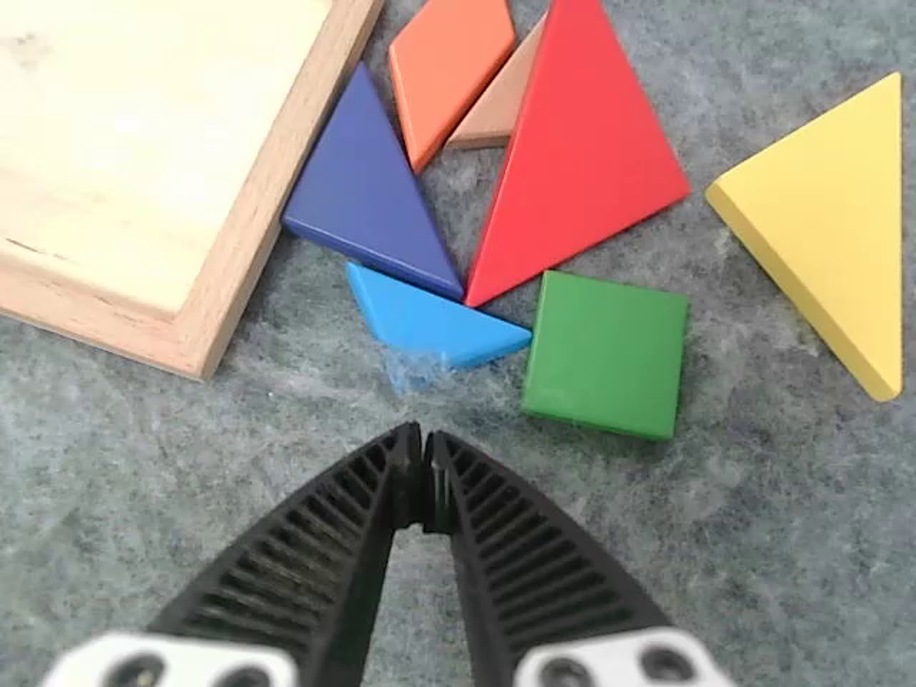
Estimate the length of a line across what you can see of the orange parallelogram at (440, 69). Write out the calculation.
Real size ≈ 2.7 cm
Edges: (397, 36), (476, 97)
Size in pixels = √((476 - 397)² + (97 - 36)²) = 100 px
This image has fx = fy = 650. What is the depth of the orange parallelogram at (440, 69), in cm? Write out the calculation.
Distance = focal length · real size / size in pixels = 650 · 2.7 / 100 = 17.6 cm
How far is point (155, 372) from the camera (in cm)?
15.2
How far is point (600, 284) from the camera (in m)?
0.16
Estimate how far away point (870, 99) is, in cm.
17.7
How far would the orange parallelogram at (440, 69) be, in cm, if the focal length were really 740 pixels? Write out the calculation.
Distance = focal length · real size / size in pixels = 740 · 2.7 / 100 = 20.0 cm
